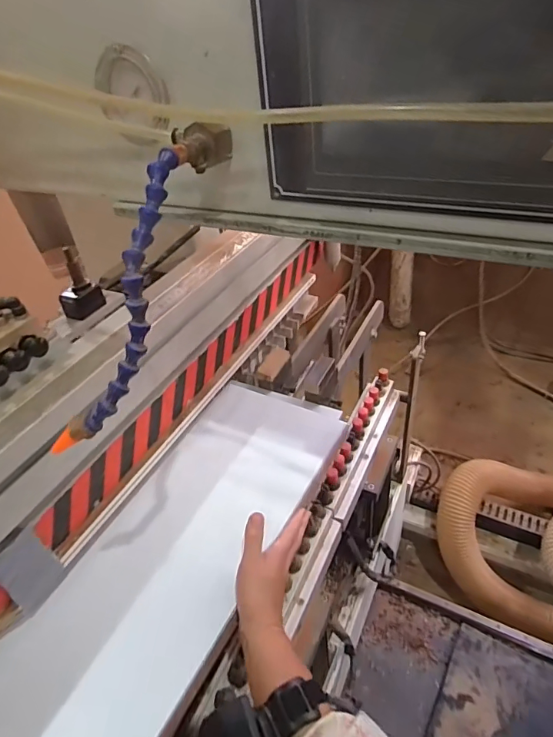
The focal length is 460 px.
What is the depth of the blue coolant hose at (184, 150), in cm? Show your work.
Edge pixels: (205, 124), (61, 452)
True span ≈ 27.3 cm
Span in pixels = √((205 - 61)² + (452 - 124)²) = 358 px
Distance = focal length × true span / span in pixels = 460 × 27.3 / 358 = 35.1 cm
